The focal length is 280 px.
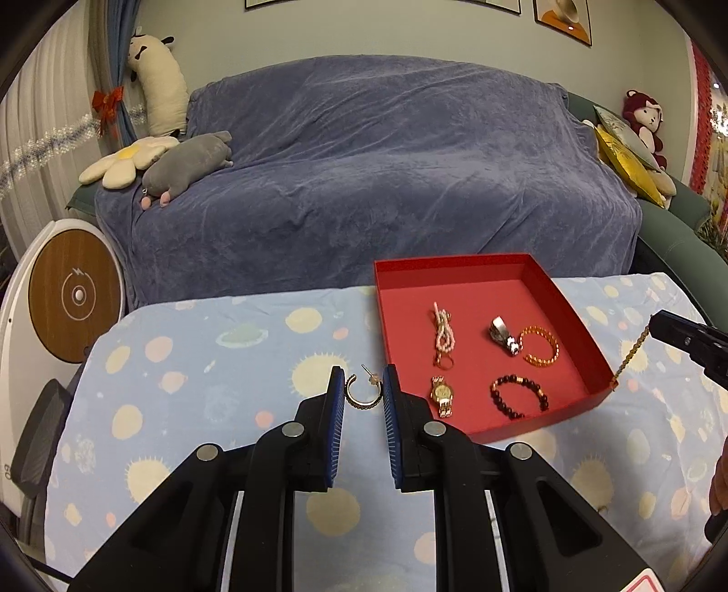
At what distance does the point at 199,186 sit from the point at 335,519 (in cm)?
106.0

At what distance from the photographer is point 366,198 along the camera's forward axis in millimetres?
756

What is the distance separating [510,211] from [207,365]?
872mm

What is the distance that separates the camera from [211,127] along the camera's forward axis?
1.035m

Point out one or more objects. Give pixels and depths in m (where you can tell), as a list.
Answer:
- blue cover (387, 160): 0.874 m
- gold bangle (540, 345)
- silver watch (504, 335): 0.300 m
- gold watch (442, 394): 0.257 m
- gold hoop earring (361, 395)
- dark bead bracelet (519, 396)

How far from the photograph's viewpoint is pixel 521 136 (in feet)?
3.141

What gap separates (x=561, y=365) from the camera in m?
0.279

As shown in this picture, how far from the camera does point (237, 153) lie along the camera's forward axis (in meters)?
1.062

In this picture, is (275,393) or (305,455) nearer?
(305,455)

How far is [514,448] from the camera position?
0.205 feet

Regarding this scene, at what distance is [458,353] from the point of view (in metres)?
0.310

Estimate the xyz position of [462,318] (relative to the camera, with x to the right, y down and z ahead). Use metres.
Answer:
(0.124, 0.015, 0.349)

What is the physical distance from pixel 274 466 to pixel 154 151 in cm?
122.2

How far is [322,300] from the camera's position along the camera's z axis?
1.268 feet

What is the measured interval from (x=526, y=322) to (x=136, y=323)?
23.50 inches

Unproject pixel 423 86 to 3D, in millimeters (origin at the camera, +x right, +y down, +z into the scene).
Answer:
(249, -954, 935)

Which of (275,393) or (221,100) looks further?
(221,100)

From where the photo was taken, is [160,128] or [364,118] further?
[160,128]
